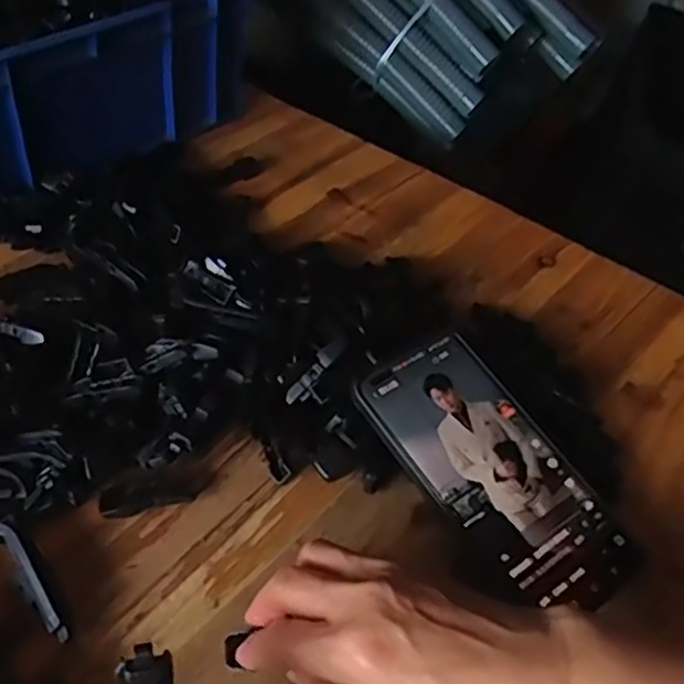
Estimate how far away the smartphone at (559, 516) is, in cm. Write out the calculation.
Opposite edges: (404, 355), (595, 609)
Actual span across the view ≈ 17.2 cm
Span in the image = √((595 - 404)² + (609 - 355)²) = 318 px
Focal length ≈ 720 px
Depth = focal length · actual span / span in the image = 720 · 17.2 / 318 = 38.9 cm
